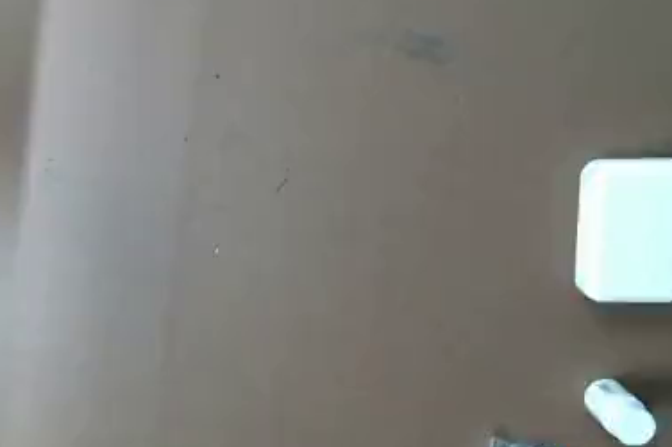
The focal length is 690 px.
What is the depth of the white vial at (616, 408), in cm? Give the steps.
Real span: about 6.0 cm
Endpoints: (592, 384), (649, 441)
Span in the image = sqrt((649 - 592)^2 + (441 - 384)^2) = 81 px
Depth = focal length * real span / span in the image = 690 * 6.0 / 81 = 51.1 cm
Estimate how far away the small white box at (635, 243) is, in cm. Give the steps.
Real span: about 10.8 cm
Endpoints: (635, 160), (635, 303)
Span in the image = 303 - 160 = 143 px
Depth = focal length * real span / span in the image = 690 * 10.8 / 143 = 52.1 cm
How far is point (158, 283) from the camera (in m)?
0.584
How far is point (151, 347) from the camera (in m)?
0.595
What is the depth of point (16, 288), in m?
0.596
